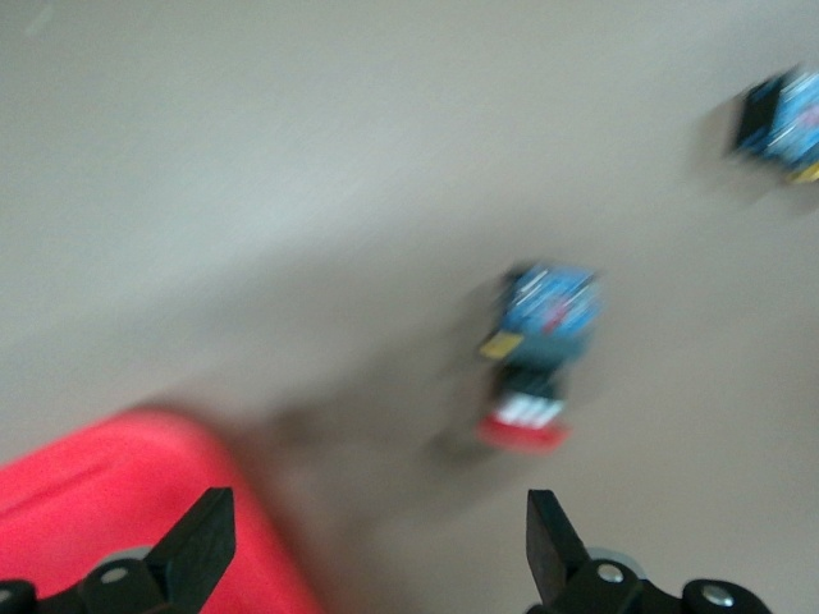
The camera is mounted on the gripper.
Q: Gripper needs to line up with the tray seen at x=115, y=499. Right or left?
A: left
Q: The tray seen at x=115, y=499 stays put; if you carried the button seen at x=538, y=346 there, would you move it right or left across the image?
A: left
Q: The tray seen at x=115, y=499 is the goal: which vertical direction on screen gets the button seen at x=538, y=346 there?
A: down
